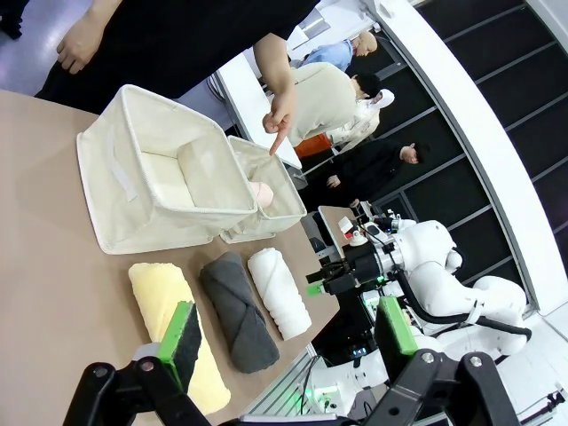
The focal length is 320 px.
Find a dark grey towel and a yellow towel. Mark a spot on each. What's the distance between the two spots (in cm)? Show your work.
Dark grey towel: pixel (224, 277), depth ≈ 53.4 cm
Yellow towel: pixel (161, 286), depth ≈ 40.1 cm
Gap in the image plane ≈ 6.3 cm
Depth gap = 53.4 − 40.1 = 13.3 cm
Total distance = √(gap in the image plane² + depth gap²) = √(6.3² + 13.3²) = 14.7 cm
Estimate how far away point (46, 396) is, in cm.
23.3
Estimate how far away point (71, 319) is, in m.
0.313
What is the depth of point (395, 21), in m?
3.732
